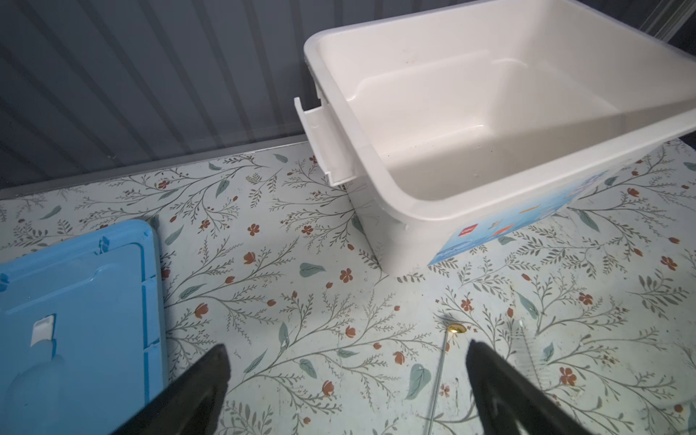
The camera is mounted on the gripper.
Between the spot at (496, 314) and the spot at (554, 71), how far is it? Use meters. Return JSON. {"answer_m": 0.296}
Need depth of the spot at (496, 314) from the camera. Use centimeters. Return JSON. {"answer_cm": 27.5}
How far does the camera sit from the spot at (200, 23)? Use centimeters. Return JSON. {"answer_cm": 30.4}
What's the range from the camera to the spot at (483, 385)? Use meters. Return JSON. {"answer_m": 0.084}
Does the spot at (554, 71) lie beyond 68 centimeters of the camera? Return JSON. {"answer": false}
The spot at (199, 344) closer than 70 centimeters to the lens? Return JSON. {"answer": true}
